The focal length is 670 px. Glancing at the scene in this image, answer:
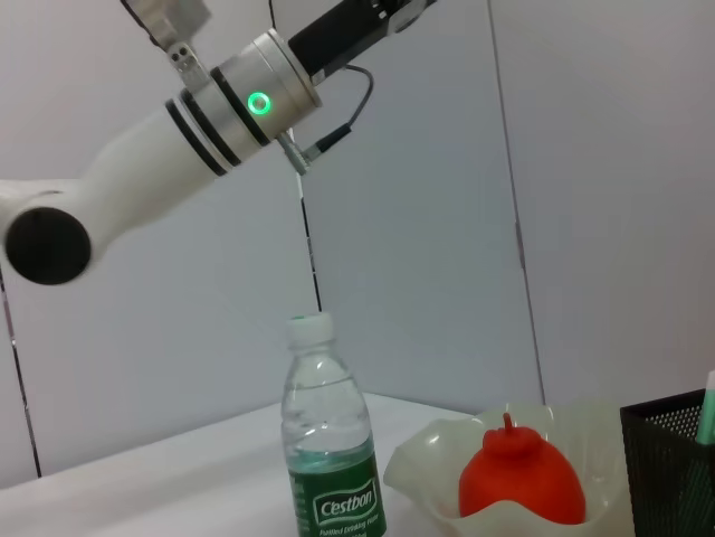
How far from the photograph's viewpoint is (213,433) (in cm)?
88.2

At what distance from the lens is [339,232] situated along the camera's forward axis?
3.086 ft

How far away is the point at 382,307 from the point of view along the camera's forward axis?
887 mm

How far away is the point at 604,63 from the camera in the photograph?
0.57m

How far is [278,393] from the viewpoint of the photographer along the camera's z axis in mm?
981

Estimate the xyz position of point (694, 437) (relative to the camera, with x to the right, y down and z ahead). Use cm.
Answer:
(18.2, 9.3, 37.8)

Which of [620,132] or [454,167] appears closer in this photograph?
[620,132]

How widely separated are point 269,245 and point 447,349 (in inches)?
12.64

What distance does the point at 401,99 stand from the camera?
2.576 feet

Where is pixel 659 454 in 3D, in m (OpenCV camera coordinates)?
(0.146, 0.092, 0.339)

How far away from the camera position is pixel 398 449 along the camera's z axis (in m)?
0.53

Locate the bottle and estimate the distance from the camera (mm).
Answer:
[329,448], 428 mm

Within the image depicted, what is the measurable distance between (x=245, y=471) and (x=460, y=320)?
0.939 feet

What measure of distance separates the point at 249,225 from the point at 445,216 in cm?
32.3

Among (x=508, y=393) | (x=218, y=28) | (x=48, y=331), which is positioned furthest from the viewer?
(x=218, y=28)

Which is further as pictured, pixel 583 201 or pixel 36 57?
pixel 36 57

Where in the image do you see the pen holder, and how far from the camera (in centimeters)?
(671,459), 33.1 centimeters

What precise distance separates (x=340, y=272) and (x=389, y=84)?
0.28 m

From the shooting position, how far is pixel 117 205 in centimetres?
47.4
